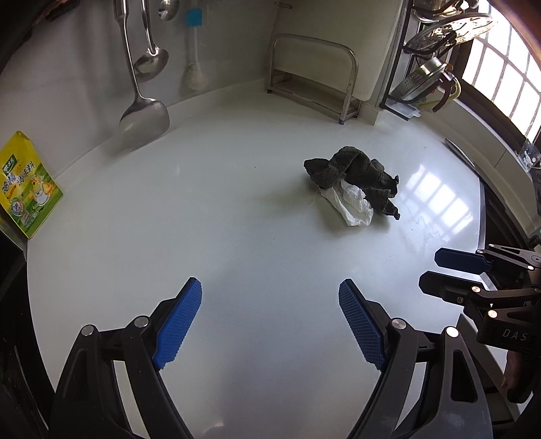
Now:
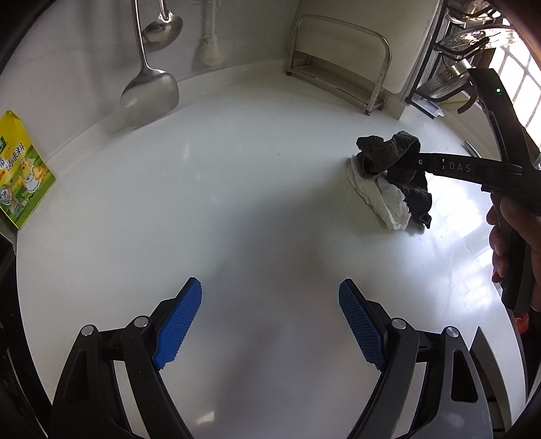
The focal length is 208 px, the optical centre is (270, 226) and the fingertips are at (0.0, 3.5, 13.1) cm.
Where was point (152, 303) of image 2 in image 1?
[153, 305]
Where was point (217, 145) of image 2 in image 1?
[203, 163]
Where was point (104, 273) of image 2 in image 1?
[111, 277]
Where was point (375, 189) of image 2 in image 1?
[333, 192]
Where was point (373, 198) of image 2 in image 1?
[332, 200]
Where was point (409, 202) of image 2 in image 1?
[369, 198]
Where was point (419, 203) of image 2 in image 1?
[378, 198]
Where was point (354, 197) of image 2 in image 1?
[321, 199]
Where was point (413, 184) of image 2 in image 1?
[370, 184]
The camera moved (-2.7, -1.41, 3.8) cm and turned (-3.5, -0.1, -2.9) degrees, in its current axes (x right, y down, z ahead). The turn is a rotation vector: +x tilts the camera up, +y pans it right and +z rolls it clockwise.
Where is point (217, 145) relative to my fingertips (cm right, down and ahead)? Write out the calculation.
Same point in image 1: (203, 163)
Lens distortion: too large to triangulate
Estimated depth ≈ 24.1 cm
Right of the camera ≈ -6.7 cm
Down from the camera ≈ -10.1 cm
Offset = (right, down, depth) - fingertips = (-6.7, -10.1, 24.1) - (0.0, 3.5, 13.1) = (-6.7, -13.6, 11.0) cm
Would closing now pinch that exact spot? no
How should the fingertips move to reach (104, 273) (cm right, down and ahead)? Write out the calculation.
Same point in image 1: (111, 277)
Lens distortion: too large to triangulate
Estimated depth ≈ 15.0 cm
Right of the camera ≈ -16.1 cm
Down from the camera ≈ 4.6 cm
Offset = (right, down, depth) - fingertips = (-16.1, 4.6, 15.0) - (0.0, 3.5, 13.1) = (-16.1, 1.1, 1.9) cm
Would closing now pinch that exact spot? no
